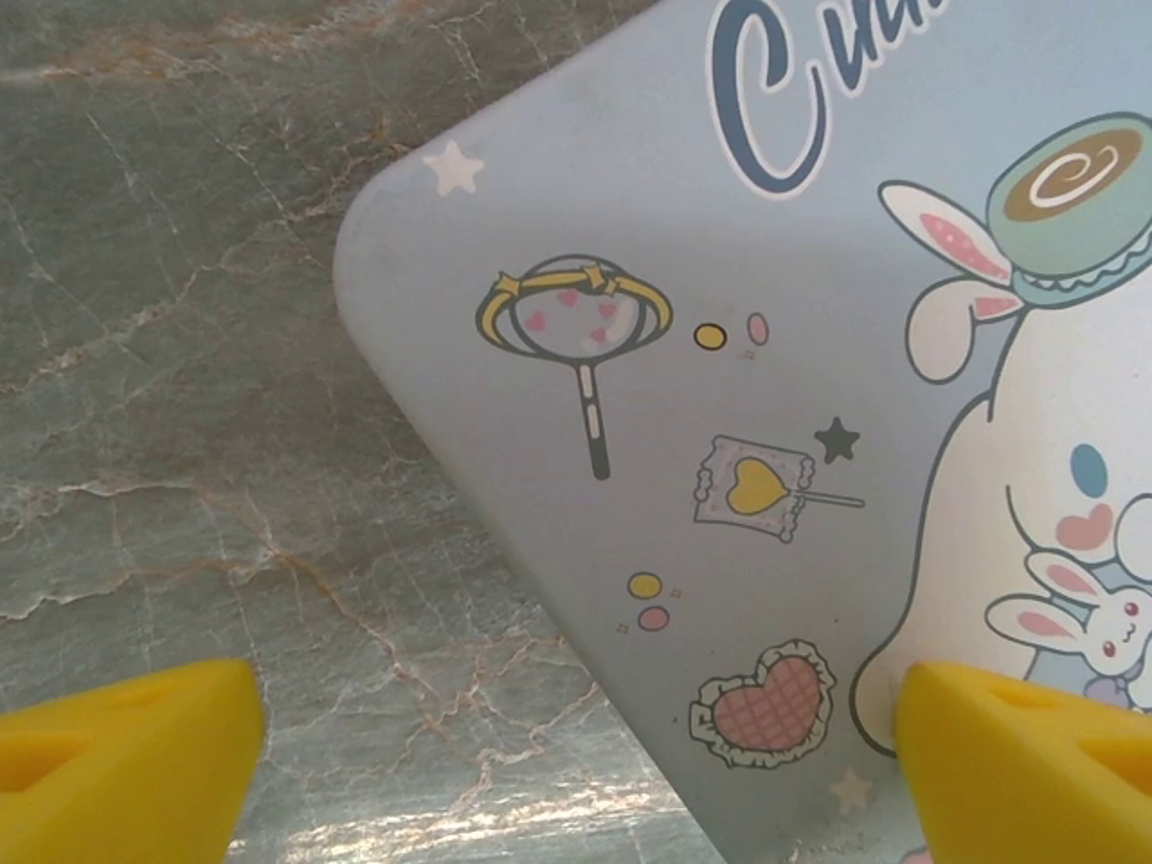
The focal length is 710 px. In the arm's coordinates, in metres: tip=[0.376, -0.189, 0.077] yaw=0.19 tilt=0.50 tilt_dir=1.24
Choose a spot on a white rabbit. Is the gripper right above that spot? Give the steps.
White rabbit: at (1109, 639)
Where the gripper would land: (503, 586)
Offset right in the picture: about 0.073 m
Offset up in the picture: about 0.004 m
Picture right, in the arm's axes = (cos(yaw), sin(yaw)) = (cos(0.19), sin(0.19)) = (0.982, 0.189)
Picture up, in the arm's axes = (-sin(yaw), cos(yaw)) = (-0.189, 0.982)
Move = offset right * picture right + offset up * picture up = 0.073 * (0.982, 0.189) + 0.004 * (-0.189, 0.982) = (0.071, 0.018) m
New position = tip + move = (0.376, -0.189) + (0.071, 0.018) = (0.447, -0.171) m
Distance to move = sqrt(0.071^2 + 0.018^2) = 0.073 m
Lined up (within 0.02 m)? 0.073 >= 0.02, so no
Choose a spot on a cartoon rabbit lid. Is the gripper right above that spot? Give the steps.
Cartoon rabbit lid: at (789, 450)
Where the gripper would land: (503, 586)
Offset right in the picture: about 0.026 m
Offset up in the picture: about 0.033 m
Picture right, in the arm's axes = (cos(yaw), sin(yaw)) = (cos(0.19), sin(0.19)) = (0.982, 0.189)
Picture up, in the arm's axes = (-sin(yaw), cos(yaw)) = (-0.189, 0.982)
Move = offset right * picture right + offset up * picture up = 0.026 * (0.982, 0.189) + 0.033 * (-0.189, 0.982) = (0.019, 0.037) m
New position = tip + move = (0.376, -0.189) + (0.019, 0.037) = (0.395, -0.152) m
Distance to move = sqrt(0.019^2 + 0.037^2) = 0.042 m
Lined up (within 0.02 m)? 0.042 >= 0.02, so no
